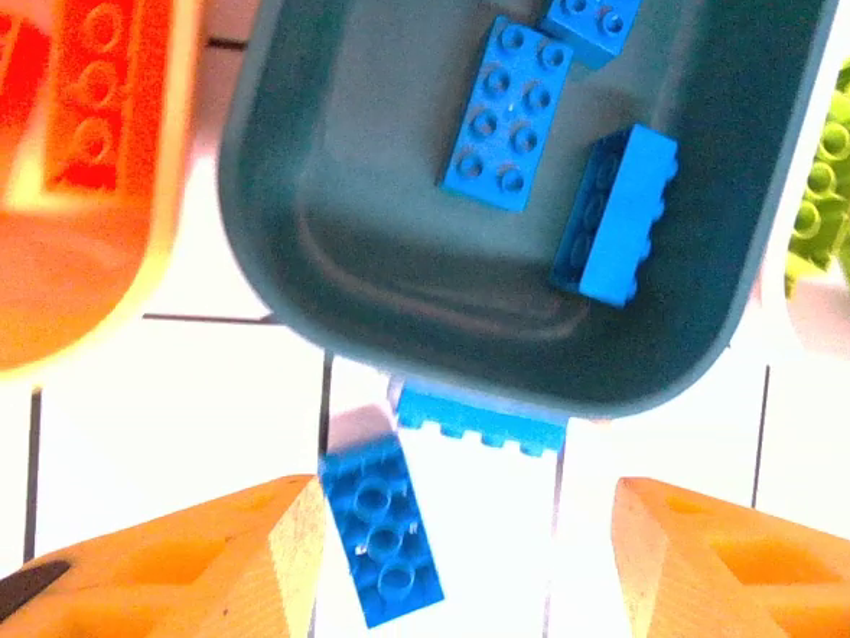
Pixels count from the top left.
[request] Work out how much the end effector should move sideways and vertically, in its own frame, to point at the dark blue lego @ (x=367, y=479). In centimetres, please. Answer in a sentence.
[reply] Go 3.5 cm left and 7.9 cm down.
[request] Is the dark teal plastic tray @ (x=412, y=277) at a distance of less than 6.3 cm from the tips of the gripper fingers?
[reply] no
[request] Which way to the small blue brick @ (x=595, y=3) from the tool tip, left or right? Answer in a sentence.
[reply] I'd say right.
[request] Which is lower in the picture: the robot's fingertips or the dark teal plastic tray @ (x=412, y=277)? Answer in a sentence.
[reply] The robot's fingertips are lower in the picture.
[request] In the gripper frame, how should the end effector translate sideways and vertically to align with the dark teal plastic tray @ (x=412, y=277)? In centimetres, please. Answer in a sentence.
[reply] Move 2.1 cm left and 2.1 cm down.
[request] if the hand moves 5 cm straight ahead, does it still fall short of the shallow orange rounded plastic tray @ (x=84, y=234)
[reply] yes
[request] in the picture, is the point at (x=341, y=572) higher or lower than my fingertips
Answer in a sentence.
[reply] In the picture, the point at (x=341, y=572) appears lower than the fingertips.
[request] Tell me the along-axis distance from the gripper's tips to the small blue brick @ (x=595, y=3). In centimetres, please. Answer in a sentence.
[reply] That'd be 17.0 cm.
